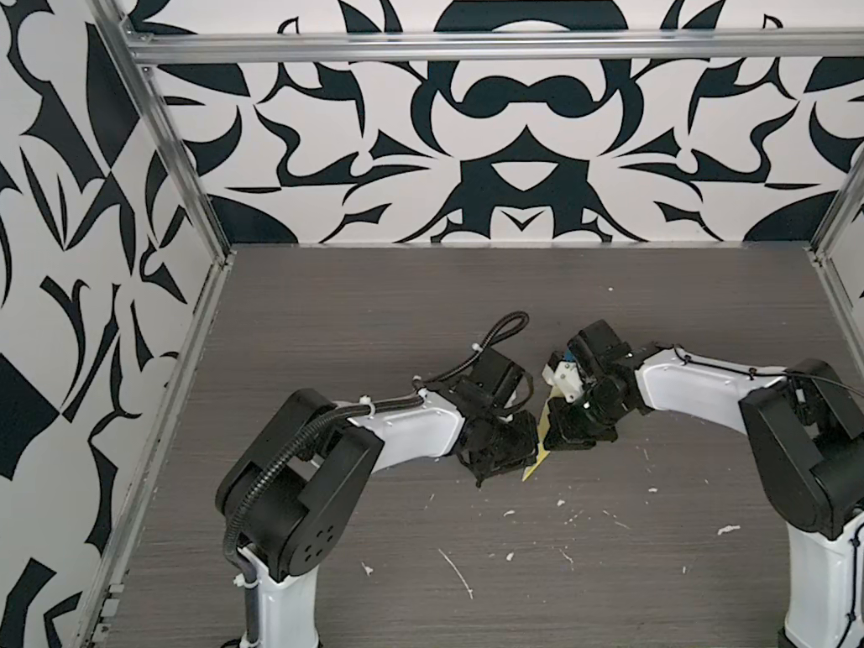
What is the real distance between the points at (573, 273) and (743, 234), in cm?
35.4
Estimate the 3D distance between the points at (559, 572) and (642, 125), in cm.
73.4
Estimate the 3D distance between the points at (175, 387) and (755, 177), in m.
1.100
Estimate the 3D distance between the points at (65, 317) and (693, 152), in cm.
101.7
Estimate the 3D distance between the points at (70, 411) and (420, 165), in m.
0.660
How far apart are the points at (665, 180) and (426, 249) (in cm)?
47.8
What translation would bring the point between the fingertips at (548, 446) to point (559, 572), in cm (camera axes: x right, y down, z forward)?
0.5, 14.6, -11.6
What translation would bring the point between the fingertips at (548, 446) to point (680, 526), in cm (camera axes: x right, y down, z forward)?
17.8, 9.6, -7.9
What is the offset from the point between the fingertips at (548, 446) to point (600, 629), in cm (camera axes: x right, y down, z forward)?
5.3, 19.8, -16.2
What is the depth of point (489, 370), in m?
0.791
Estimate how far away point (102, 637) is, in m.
0.815
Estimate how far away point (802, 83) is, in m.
1.033
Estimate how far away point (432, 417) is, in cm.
65.4
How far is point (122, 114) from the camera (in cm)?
102.1
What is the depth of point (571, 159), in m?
1.145
